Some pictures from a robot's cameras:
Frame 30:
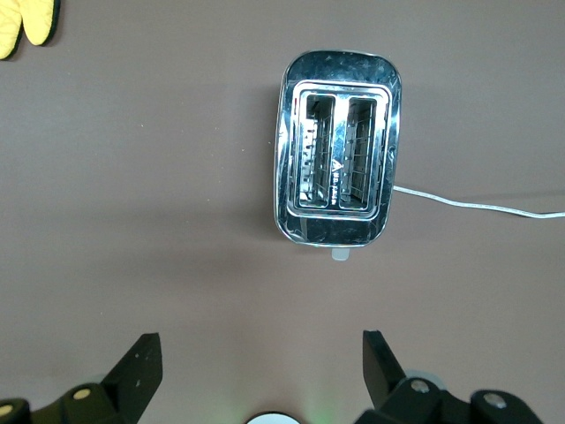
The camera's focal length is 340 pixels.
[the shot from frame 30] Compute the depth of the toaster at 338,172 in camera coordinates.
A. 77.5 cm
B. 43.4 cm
B. 43.4 cm

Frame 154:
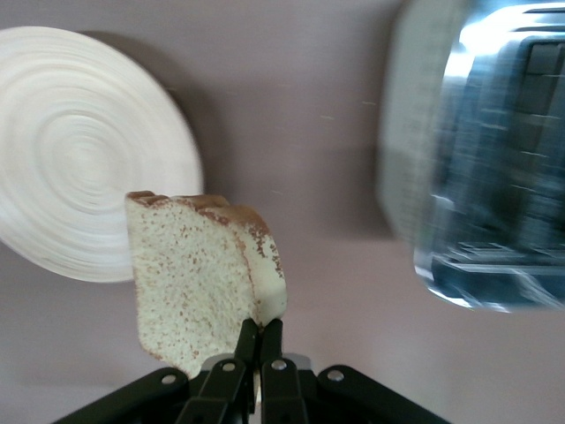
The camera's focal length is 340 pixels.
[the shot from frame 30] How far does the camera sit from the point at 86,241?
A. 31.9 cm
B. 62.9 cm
B. 62.9 cm

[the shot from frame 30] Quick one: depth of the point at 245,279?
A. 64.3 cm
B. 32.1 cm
A. 64.3 cm

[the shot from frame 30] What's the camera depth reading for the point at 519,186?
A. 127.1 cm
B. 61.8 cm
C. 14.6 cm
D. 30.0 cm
B. 61.8 cm

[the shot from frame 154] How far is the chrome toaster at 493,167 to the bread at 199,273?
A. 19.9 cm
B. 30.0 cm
A. 19.9 cm

